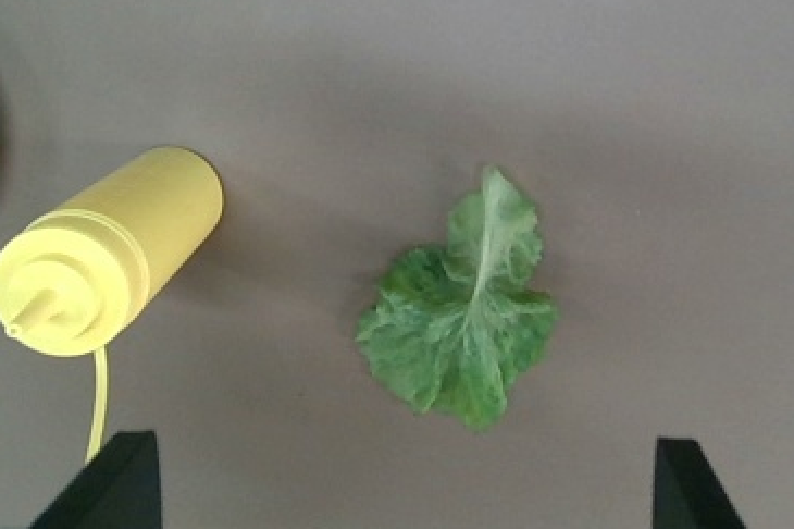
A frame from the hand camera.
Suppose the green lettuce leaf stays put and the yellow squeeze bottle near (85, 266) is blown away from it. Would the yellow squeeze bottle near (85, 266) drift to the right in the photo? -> no
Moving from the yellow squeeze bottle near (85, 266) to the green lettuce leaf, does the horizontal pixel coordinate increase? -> yes
